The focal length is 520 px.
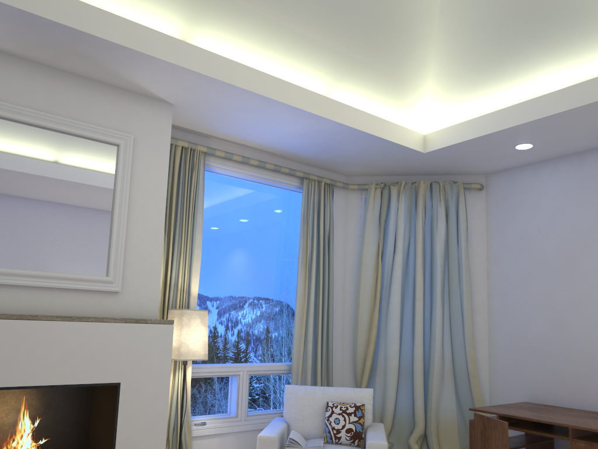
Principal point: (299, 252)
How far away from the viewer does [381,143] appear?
389 centimetres

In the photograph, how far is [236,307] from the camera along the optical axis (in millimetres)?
4003

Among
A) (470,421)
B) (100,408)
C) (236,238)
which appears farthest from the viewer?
(236,238)

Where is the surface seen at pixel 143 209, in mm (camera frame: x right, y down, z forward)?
(-942, -258, 3130)

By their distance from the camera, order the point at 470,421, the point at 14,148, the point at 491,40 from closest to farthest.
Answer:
the point at 14,148 < the point at 491,40 < the point at 470,421

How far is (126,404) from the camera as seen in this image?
286 centimetres

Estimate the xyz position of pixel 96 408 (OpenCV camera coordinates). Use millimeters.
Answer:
(-1216, 937, 3108)

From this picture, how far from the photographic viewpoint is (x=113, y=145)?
3.04m

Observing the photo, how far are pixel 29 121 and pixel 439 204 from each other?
10.5 feet

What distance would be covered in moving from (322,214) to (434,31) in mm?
1659

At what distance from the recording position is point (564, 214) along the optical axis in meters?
3.98

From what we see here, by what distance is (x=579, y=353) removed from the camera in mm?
3773

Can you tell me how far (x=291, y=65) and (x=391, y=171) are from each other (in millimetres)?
1572

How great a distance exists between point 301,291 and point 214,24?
2116 mm

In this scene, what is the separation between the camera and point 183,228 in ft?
11.9

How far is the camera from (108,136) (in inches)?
119

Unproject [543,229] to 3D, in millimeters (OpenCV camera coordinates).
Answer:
(1937, -180, 4088)

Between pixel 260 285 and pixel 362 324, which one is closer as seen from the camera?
pixel 260 285

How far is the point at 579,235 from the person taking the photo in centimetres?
387

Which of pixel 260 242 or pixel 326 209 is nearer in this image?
pixel 260 242

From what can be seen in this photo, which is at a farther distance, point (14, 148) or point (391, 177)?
point (391, 177)

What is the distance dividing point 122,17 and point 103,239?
46.9 inches

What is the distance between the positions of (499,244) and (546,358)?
100 centimetres
